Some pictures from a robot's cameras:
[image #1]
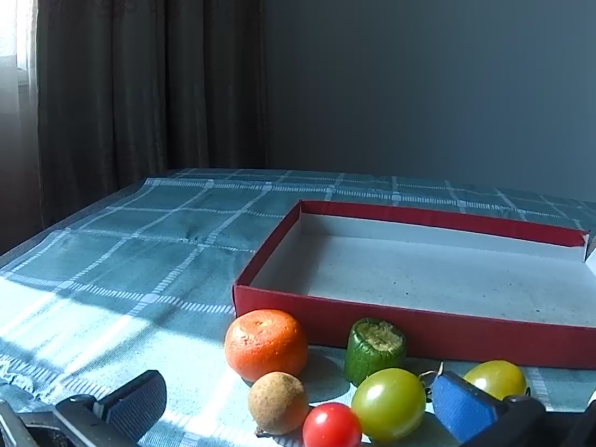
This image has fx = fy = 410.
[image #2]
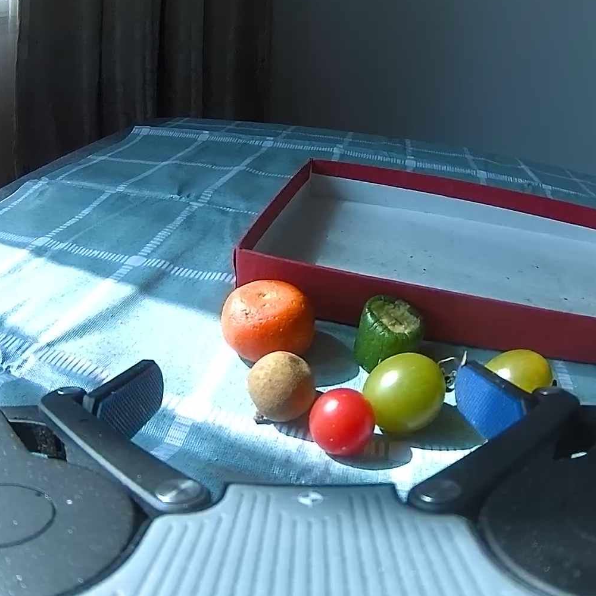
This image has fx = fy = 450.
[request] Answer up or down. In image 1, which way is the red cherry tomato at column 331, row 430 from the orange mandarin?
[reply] Down.
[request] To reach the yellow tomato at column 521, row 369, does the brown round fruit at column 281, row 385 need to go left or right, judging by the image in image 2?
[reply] Right.
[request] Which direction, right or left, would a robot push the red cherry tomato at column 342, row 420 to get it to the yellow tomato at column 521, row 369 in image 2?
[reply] Right.
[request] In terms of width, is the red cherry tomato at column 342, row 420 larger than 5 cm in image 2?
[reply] No.
